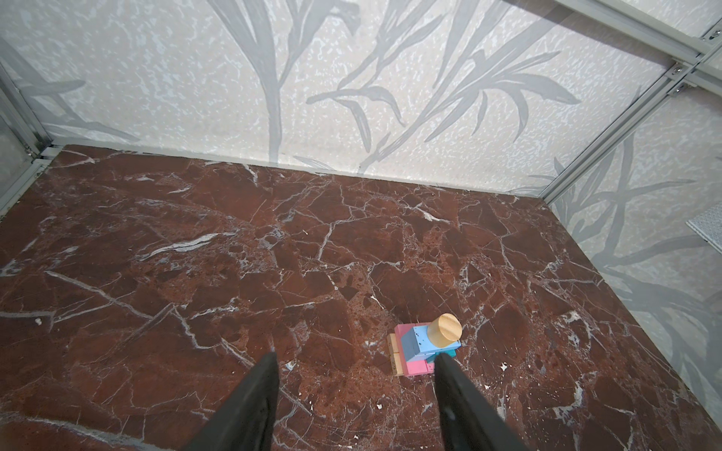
**Question:** How long is the tan cylinder? Give it in inches.
**Answer:** 1.6 in

**Question:** Distance of the tan cylinder from the lens? Give it in inches.
**Answer:** 11.6 in

